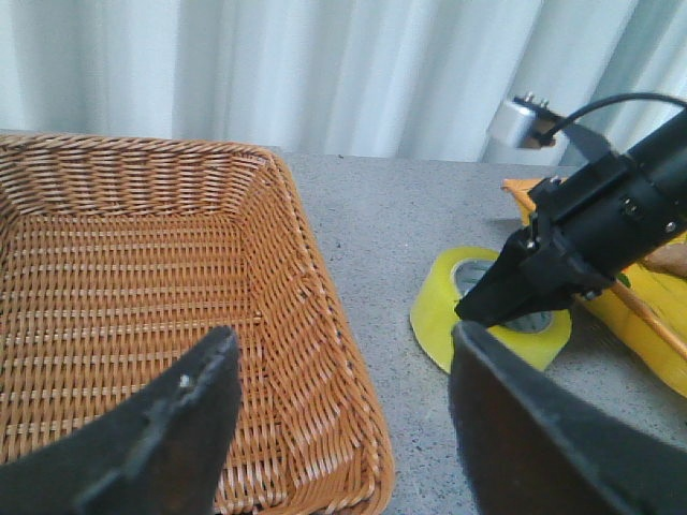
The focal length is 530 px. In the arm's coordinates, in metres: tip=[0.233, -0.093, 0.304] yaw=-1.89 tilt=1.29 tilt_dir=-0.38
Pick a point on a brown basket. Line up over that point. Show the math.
Brown basket: at (128, 269)
Going straight down, the gripper lands: below the picture
Error right in the picture: about -0.112 m
Error up in the picture: about 0.220 m
Picture right, in the arm's axes = (cos(yaw), sin(yaw)) = (cos(-1.89), sin(-1.89)) = (-0.314, -0.949)
Picture up, in the arm's axes = (-sin(yaw), cos(yaw)) = (0.949, -0.314)
Move = error right * picture right + error up * picture up = -0.112 * (-0.314, -0.949) + 0.220 * (0.949, -0.314) = (0.244, 0.037) m
Target = tip + move = (0.233, -0.093) + (0.244, 0.037) = (0.477, -0.056) m
Length of the move = sqrt(0.244^2 + 0.037^2) = 0.247 m
Lined up already (within 0.02 m)? 0.247 >= 0.02, so no
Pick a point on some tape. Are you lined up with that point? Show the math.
Tape: at (433, 314)
Going straight down, the gripper lands: below the picture
Error right in the picture: about 0.109 m
Error up in the picture: about 0.201 m
Picture right, in the arm's axes = (cos(yaw), sin(yaw)) = (cos(-1.89), sin(-1.89)) = (-0.314, -0.949)
Picture up, in the arm's axes = (-sin(yaw), cos(yaw)) = (0.949, -0.314)
Move = error right * picture right + error up * picture up = 0.109 * (-0.314, -0.949) + 0.201 * (0.949, -0.314) = (0.157, -0.167) m
Target = tip + move = (0.233, -0.093) + (0.157, -0.167) = (0.390, -0.260) m
Length of the move = sqrt(0.157^2 + (-0.167)^2) = 0.229 m
Lined up (within 0.02 m)? 0.229 >= 0.02, so no
